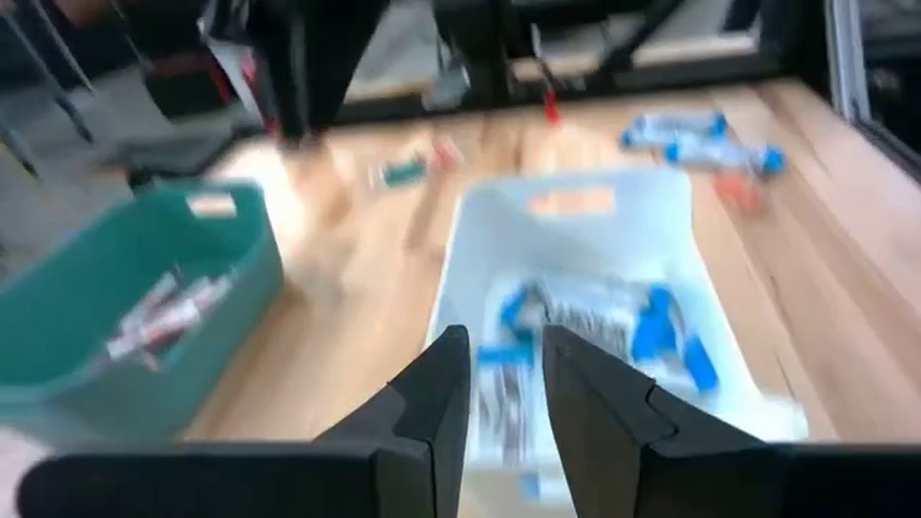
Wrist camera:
What's the left-right separation from the fingertips to the green bin at column 72, row 402?
Just about 0.208 meters left.
What's the sideways correction so the jaws line up with the white plastic bin at column 628, row 242?
Just about 0.099 meters right.
Along the line the hand is pointing, how far ahead of the fingertips does the white plastic bin at column 628, row 242 lie?
0.203 meters from the fingertips.
How far forward until the jaws are level with the green bin at column 72, row 402?
Still 0.097 meters.
